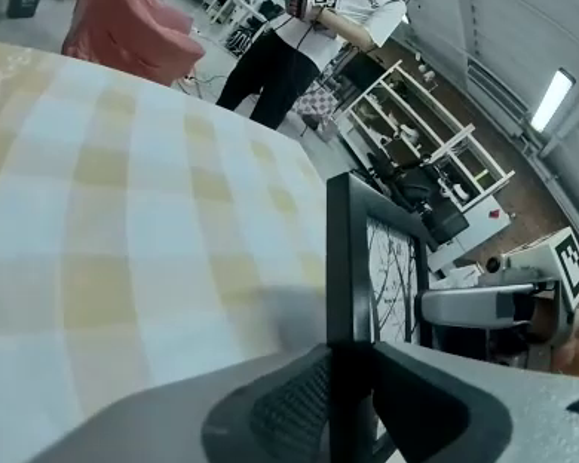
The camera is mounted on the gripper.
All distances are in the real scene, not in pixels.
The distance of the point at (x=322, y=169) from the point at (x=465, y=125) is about 9.8 feet.
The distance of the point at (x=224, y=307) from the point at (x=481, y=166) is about 13.9 feet.
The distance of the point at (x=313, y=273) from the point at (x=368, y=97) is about 16.1 feet.
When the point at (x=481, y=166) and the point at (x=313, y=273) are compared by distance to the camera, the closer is the point at (x=313, y=273).
